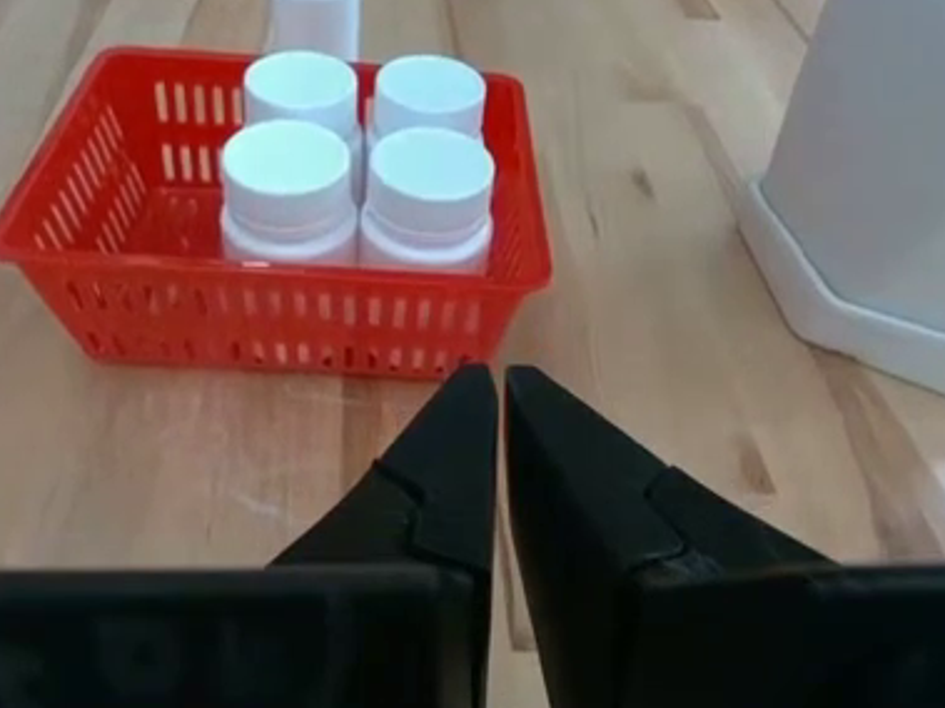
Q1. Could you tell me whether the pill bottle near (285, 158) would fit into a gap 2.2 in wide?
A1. yes

